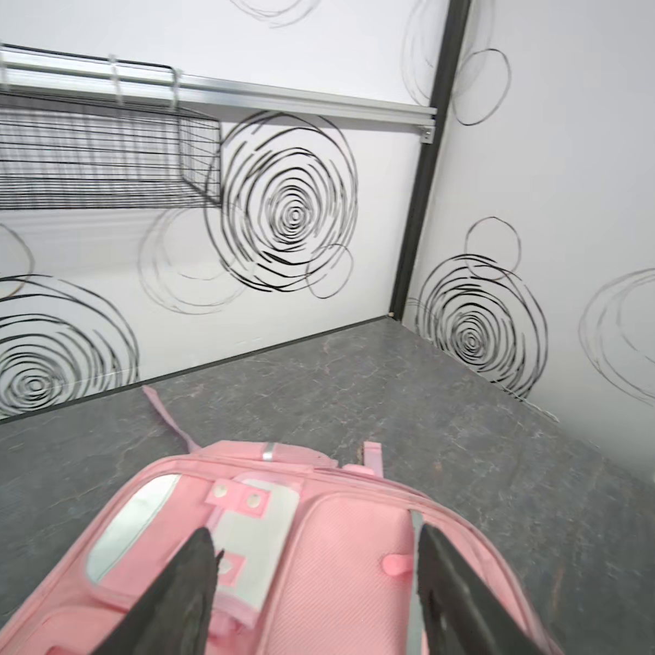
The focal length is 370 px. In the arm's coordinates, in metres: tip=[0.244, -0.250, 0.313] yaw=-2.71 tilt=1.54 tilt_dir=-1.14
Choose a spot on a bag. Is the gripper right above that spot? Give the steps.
Bag: pixel (312, 526)
Where the gripper would land: below the image
Error right in the image ≈ 0.018 m
Error up in the image ≈ 0.136 m
Image right, in the arm's axes = (cos(yaw), sin(yaw)) = (cos(-2.71), sin(-2.71)) = (-0.908, -0.418)
Image up, in the arm's axes = (-sin(yaw), cos(yaw)) = (0.418, -0.908)
Move = error right · image right + error up · image up = 0.018 · (-0.908, -0.418) + 0.136 · (0.418, -0.908) = (0.041, -0.131) m
New position = tip + move = (0.244, -0.250) + (0.041, -0.131) = (0.285, -0.381) m
Distance to move = √(0.041² + (-0.131)²) = 0.137 m
Lined up (within 0.02 m)? 0.137 ≥ 0.02, so no
